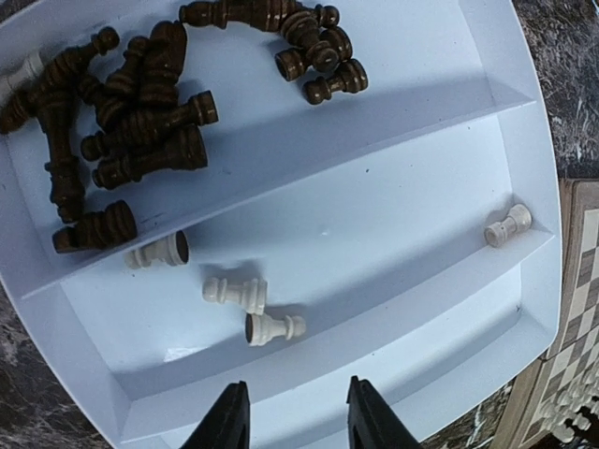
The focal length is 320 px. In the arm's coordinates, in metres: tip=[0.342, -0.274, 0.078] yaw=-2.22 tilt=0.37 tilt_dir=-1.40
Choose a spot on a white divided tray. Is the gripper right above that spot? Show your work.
White divided tray: at (357, 200)
Spot straight below the gripper: (271, 331)
Offset right in the image ≈ 0.044 m
Offset up in the image ≈ 0.056 m
Image right, in the arm's axes = (cos(yaw), sin(yaw)) = (cos(-2.22), sin(-2.22)) = (-0.605, -0.797)
Image up, in the arm's axes = (-sin(yaw), cos(yaw)) = (0.797, -0.605)
Move = offset right · image right + offset up · image up = 0.044 · (-0.605, -0.797) + 0.056 · (0.797, -0.605) = (0.018, -0.069) m
Goal = tip + move = (0.342, -0.274) + (0.018, -0.069) = (0.360, -0.343) m
Length of the move = √(0.018² + (-0.069)²) = 0.071 m
Lined up (within 0.02 m)? 0.071 ≥ 0.02, so no
